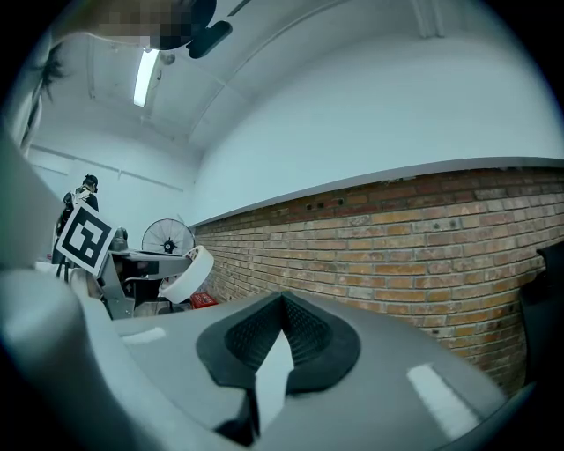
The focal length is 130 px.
Q: Can you measure the fan at (167, 236) to point (366, 152)? No need to be exact.
A: 244 cm
Q: what depth is the fan at (167, 236) at
No need to be exact.
A: 164 cm
Q: How far away does point (283, 244) sit from the point where this was shot? No need to be exact.
A: 91 cm
Q: Depth reading at point (366, 152)? No need to be exact.
A: 52 cm
Q: I need to know which is nearer the camera, point (369, 124) or point (255, 229).
A: point (369, 124)
Q: Give me the range from the camera to point (368, 272). No need to be exact.
A: 55 cm
Q: How far does the camera sit from point (243, 285)? No need to be exact.
A: 109 cm
Q: i need the depth for point (228, 225)
No need to be exact.
A: 145 cm
